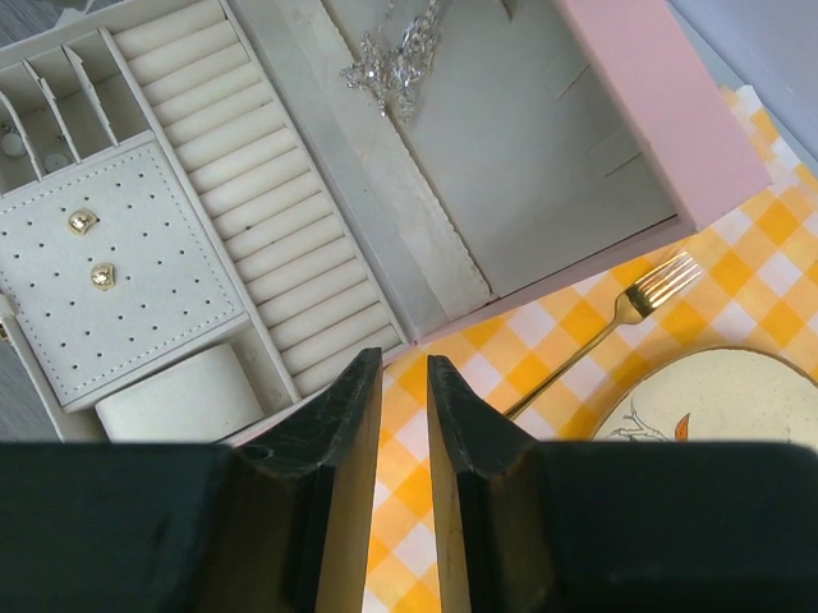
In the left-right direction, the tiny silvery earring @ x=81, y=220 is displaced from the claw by 0.161 m to the left.
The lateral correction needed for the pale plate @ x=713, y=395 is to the right.
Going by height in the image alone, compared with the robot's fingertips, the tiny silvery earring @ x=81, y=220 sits higher.
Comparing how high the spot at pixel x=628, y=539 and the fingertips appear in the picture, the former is lower.
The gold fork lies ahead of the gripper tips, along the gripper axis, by 0.160 m.
